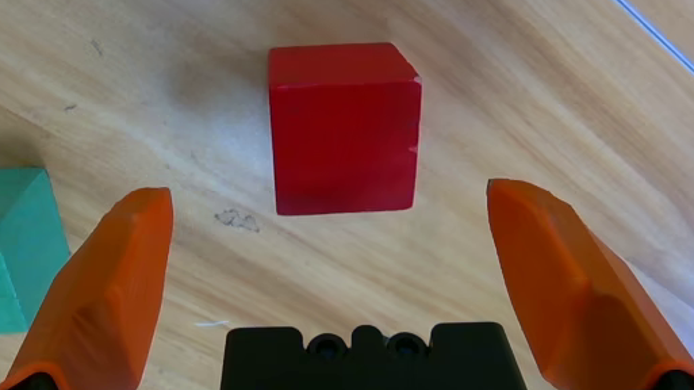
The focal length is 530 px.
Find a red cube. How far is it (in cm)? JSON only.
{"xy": [345, 102], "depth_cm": 13.9}
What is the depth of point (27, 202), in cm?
17.3
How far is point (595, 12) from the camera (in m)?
0.172
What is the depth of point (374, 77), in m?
0.140
